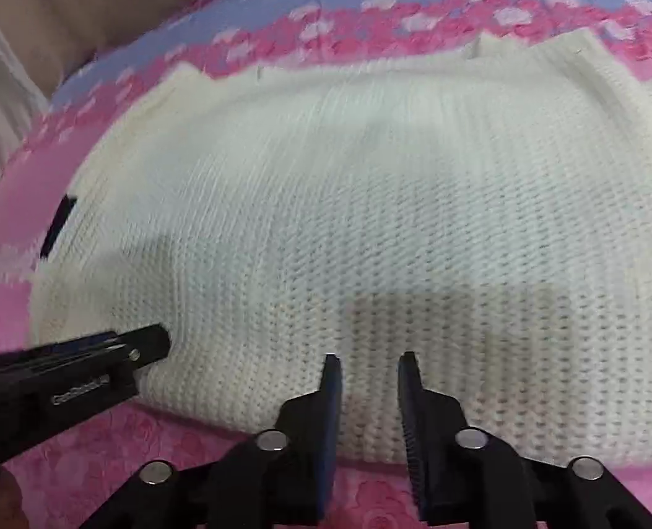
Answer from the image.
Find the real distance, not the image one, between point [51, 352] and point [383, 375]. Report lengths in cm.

Close to 12.8 cm.

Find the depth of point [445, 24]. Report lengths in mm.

It's 286 mm away.

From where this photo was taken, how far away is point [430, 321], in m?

Estimated at 0.136 m.

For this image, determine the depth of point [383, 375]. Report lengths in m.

Maybe 0.134 m.

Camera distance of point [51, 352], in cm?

That's 11.7 cm.

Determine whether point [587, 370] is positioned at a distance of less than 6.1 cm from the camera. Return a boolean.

false

